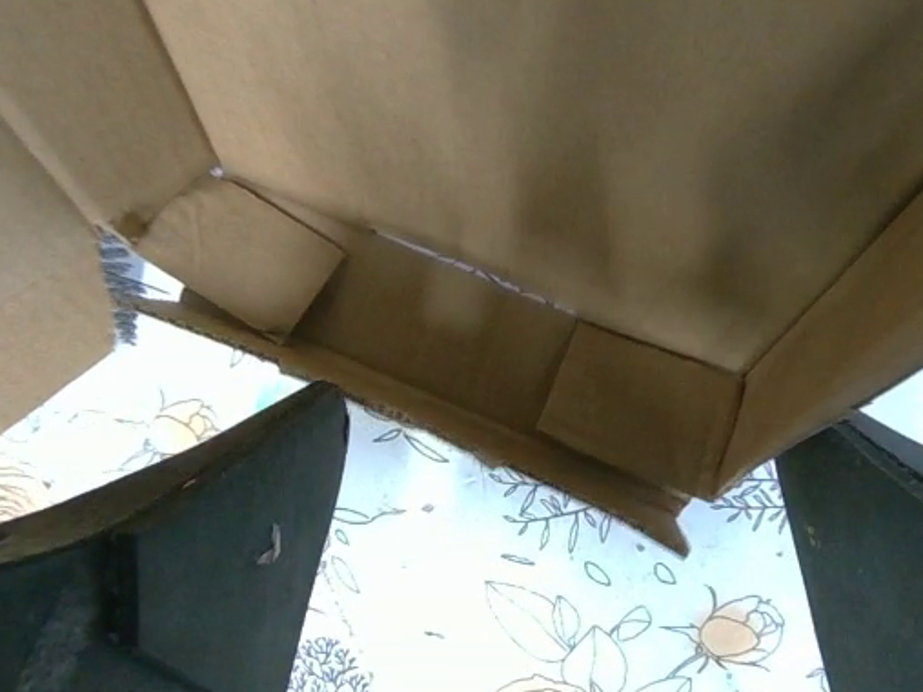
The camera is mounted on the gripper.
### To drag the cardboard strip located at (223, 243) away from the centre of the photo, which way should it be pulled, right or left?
left

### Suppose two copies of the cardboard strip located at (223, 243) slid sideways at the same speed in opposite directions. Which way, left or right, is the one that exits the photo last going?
right

